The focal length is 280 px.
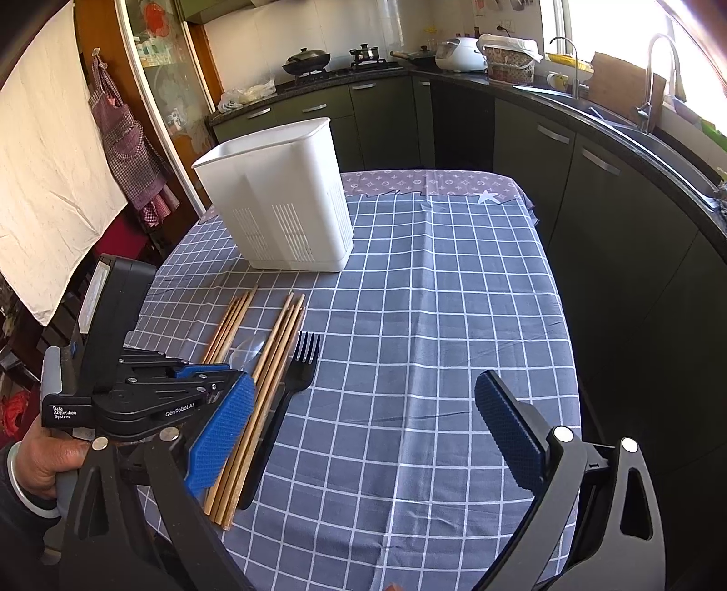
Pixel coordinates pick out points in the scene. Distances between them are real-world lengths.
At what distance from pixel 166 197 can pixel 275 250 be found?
126.1 centimetres

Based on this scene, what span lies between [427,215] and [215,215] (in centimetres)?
40.5

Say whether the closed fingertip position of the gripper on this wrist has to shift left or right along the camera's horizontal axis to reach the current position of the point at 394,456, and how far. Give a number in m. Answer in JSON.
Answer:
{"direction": "right", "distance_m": 0.023}

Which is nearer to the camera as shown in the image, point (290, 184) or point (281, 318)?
point (290, 184)

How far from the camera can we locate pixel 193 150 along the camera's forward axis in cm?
114.2

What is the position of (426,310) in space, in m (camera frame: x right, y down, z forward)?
(0.061, 0.010, 0.257)

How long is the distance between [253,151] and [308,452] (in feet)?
0.81

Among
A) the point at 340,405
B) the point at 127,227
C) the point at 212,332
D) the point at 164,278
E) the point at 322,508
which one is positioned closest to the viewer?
the point at 322,508

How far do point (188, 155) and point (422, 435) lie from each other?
1537 mm

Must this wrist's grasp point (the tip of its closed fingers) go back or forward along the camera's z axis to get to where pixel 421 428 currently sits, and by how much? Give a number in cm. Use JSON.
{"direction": "forward", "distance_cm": 6.2}

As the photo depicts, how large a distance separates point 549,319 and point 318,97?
1713 mm

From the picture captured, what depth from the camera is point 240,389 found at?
99mm

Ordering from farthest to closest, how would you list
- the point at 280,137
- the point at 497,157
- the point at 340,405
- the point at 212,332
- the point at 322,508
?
the point at 497,157 > the point at 212,332 > the point at 280,137 > the point at 340,405 > the point at 322,508

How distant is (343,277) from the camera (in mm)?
305

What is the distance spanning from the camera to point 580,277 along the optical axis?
2.080ft

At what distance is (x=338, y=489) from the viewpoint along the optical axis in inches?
6.70

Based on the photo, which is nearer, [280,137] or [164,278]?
[280,137]

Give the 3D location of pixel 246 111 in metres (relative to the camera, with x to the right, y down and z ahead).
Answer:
(-0.691, -1.136, 1.304)

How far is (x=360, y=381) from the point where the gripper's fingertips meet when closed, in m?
0.10

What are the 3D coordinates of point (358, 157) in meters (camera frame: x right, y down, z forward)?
(-0.019, -0.959, 1.709)

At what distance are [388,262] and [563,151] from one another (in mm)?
672

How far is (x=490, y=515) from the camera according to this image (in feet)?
0.45

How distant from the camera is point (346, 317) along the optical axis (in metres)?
0.27

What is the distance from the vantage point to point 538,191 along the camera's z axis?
72.3 centimetres

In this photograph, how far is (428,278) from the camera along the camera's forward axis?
0.925ft

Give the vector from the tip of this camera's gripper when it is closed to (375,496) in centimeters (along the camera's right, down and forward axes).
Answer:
(0.9, 10.3, 3.4)
